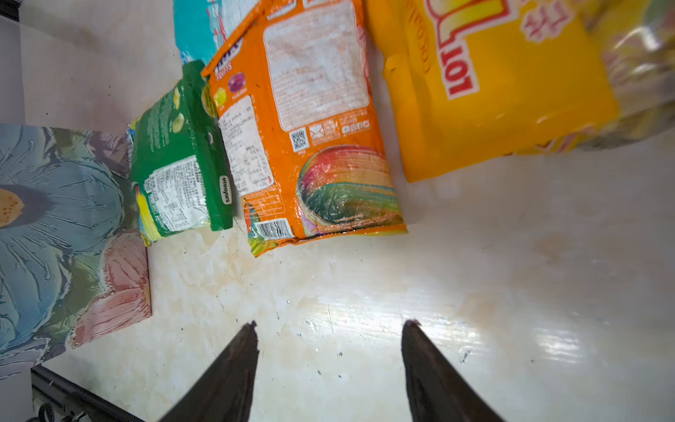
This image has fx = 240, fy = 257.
**If the arm carries something sideways from the orange packet at pixel x=310, y=127 to the dark green packet at pixel x=175, y=164, which direction does it move across the picture, left or right?**
Left

**If a scanner swept across the photo starting from its right edge, which would it reach first, the dark green packet at pixel x=175, y=164 or the yellow packet at pixel x=493, y=91?**
The yellow packet

**To make the orange packet at pixel x=310, y=127 bump the yellow packet at pixel x=493, y=91 by a sideways shove, should the shove go leftward or rightward, as the camera sees it?**
Rightward

**Towing the orange packet at pixel x=310, y=127 and the yellow packet at pixel x=493, y=91 away from the lens together, is the orange packet at pixel x=310, y=127 the trailing one?**
No

